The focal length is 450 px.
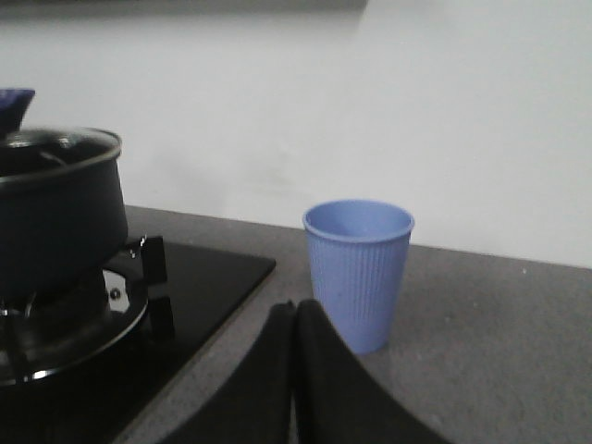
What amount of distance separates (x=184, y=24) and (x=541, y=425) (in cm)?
53.5

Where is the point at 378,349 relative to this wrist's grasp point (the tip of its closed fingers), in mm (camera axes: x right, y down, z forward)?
(61, 75, 238)

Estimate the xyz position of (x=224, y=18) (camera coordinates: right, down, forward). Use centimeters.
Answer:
(-8.8, -22.6, 53.3)

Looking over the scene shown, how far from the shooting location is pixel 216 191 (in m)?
0.614

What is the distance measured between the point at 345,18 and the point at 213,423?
1.589 ft

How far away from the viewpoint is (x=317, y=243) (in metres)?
0.312

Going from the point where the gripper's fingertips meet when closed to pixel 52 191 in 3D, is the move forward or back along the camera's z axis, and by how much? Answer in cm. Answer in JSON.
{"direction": "forward", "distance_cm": 17.6}

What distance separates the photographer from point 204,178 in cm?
61.3

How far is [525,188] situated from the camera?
0.473 meters

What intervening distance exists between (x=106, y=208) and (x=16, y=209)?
0.226 ft

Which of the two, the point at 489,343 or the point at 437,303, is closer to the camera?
the point at 489,343

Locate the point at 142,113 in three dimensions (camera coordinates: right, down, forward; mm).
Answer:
(-210, -133, 611)

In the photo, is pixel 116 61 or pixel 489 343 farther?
pixel 116 61

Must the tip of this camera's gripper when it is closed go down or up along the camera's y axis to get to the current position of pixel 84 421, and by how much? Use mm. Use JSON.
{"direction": "down", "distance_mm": 100}

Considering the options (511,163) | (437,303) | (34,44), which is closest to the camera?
(437,303)

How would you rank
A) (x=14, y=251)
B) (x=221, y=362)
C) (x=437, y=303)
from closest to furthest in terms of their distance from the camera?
1. (x=14, y=251)
2. (x=221, y=362)
3. (x=437, y=303)

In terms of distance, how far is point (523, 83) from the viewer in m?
0.439

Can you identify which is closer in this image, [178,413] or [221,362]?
[178,413]

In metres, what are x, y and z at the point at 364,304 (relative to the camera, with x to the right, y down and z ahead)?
(0.046, 0.065, 0.321)

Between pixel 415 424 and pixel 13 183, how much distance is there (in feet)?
0.929

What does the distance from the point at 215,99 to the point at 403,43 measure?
9.30 inches

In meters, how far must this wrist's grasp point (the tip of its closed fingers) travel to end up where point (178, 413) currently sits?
0.225

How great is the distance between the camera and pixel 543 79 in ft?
1.416

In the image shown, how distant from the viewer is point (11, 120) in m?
0.340

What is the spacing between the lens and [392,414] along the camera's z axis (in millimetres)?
67

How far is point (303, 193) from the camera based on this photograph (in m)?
0.569

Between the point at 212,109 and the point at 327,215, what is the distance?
0.280 meters
